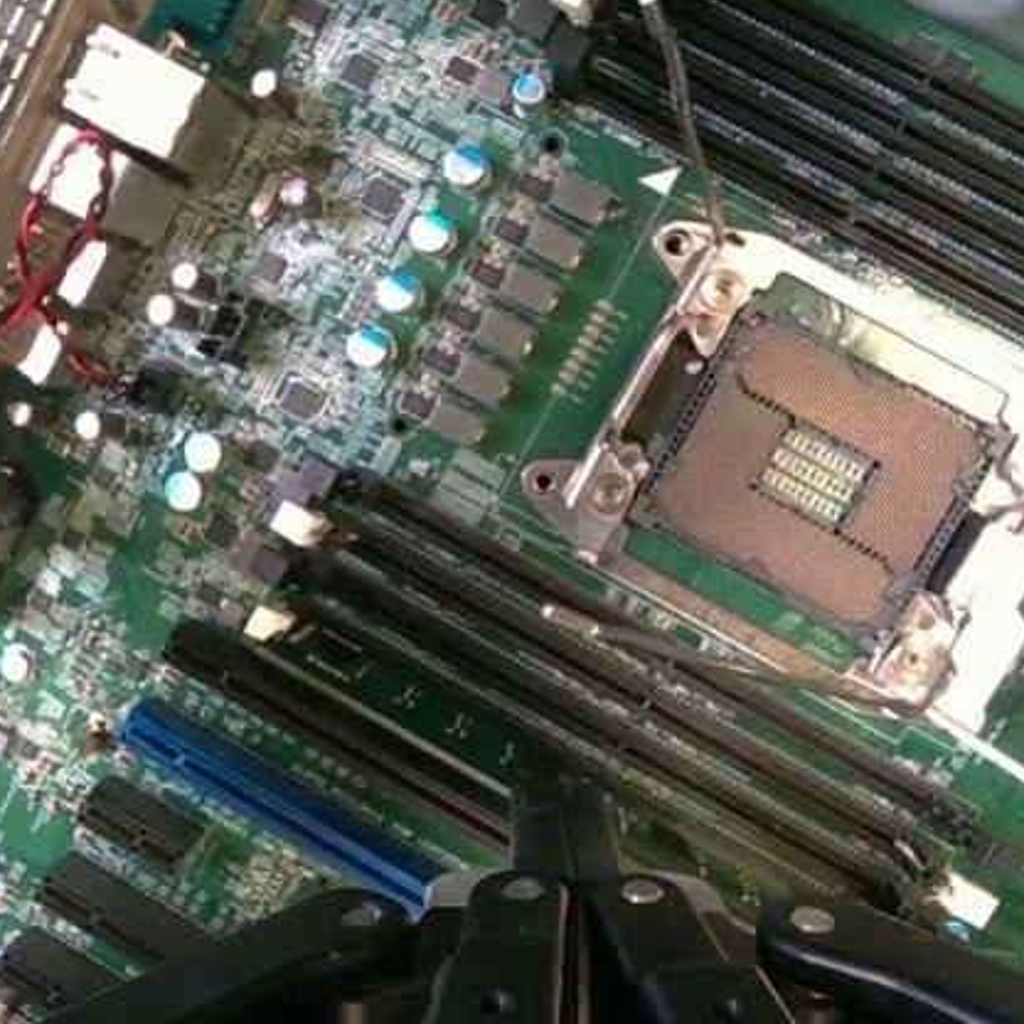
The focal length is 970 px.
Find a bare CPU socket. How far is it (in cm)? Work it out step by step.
Pixel: (825, 459)
Edges: (689, 407), (943, 543)
Apparent span = sqrt((943 - 689)^2 + (543 - 407)^2) = 288 px
Real span ≈ 5.8 cm
Depth = focal length * real span / apparent span = 970 * 5.8 / 288 = 19.5 cm
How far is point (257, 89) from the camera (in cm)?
19.4
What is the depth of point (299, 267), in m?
0.207
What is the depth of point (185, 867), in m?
0.215
